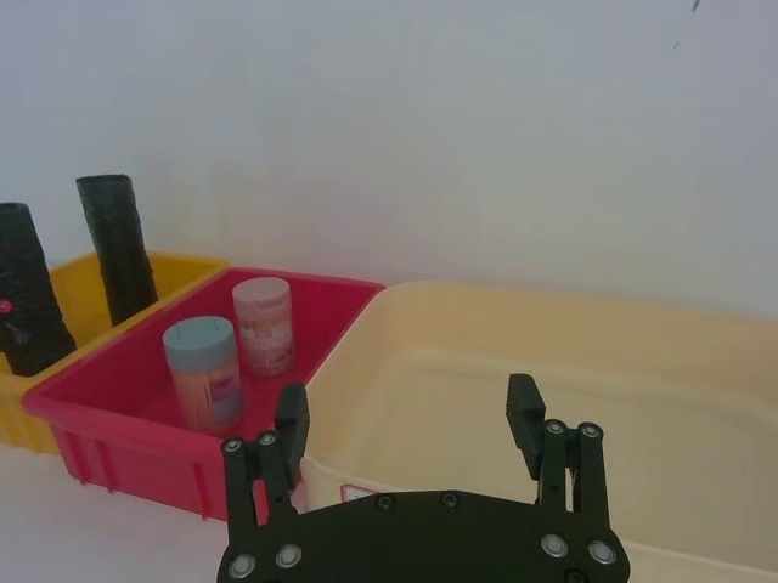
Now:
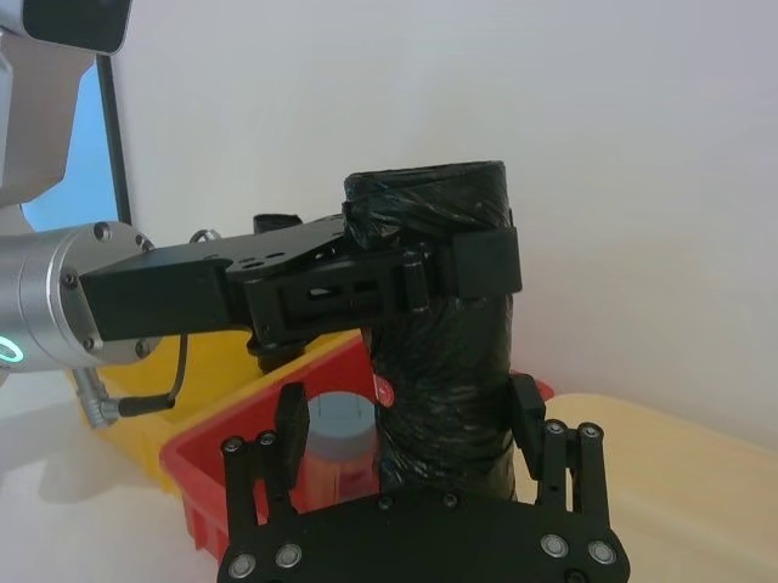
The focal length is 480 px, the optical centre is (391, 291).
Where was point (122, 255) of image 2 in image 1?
out of view
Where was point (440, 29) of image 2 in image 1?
out of view
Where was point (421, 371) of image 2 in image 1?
moved
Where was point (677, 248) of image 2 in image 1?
[458, 151]
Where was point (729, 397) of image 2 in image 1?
[515, 263]
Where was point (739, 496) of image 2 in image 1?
[528, 330]
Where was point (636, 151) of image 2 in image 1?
[413, 74]
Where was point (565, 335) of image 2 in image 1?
[392, 243]
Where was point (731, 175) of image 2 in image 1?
[482, 85]
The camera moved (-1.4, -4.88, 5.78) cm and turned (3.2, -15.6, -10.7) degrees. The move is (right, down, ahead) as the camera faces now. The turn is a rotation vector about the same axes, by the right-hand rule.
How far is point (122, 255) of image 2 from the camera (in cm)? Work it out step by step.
In image 1: out of view, so can't triangulate
Estimated depth ≈ 18.7 cm
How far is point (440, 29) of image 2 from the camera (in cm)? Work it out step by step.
In image 1: out of view, so can't triangulate
Estimated depth ≈ 41.8 cm
